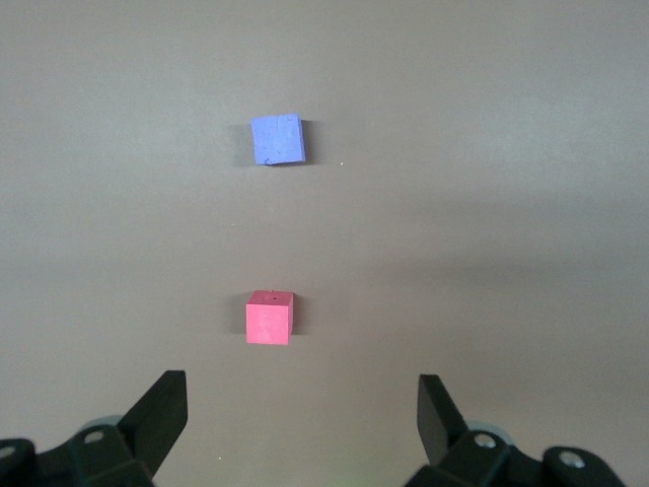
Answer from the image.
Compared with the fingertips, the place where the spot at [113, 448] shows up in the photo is lower.
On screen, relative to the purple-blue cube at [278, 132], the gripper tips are lower.
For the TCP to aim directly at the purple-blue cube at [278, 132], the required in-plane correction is 0.053 metres to the left and 0.180 metres up.
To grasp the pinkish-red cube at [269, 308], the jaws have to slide left.
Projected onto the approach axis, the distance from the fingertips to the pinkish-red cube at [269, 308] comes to 0.383 metres.
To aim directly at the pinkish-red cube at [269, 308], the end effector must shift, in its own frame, down.
